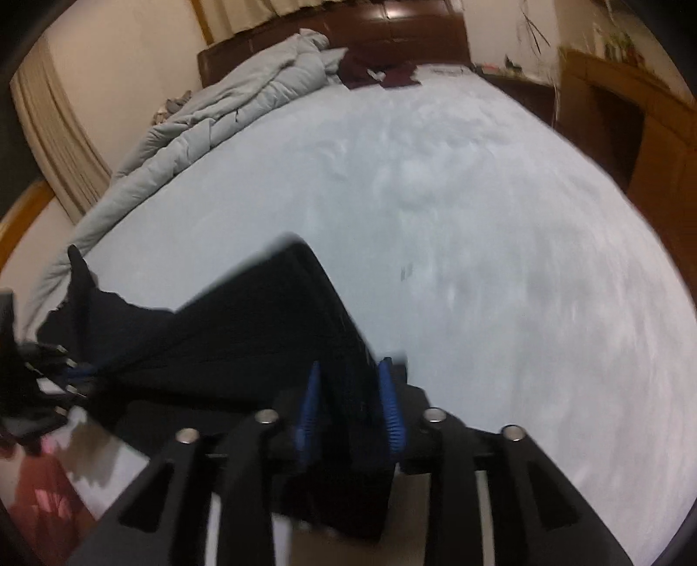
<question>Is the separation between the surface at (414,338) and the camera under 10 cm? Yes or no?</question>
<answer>no</answer>
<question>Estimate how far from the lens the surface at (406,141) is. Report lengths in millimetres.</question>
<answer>389 mm, roughly.</answer>
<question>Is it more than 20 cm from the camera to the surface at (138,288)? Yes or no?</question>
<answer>yes</answer>
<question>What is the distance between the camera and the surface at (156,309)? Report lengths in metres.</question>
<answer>Estimated at 0.284 m.</answer>
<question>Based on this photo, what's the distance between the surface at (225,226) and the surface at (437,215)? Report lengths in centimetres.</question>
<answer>About 30.9 cm.</answer>
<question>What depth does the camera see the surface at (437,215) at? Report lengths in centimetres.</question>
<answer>Somewhere near 24.9 cm.</answer>
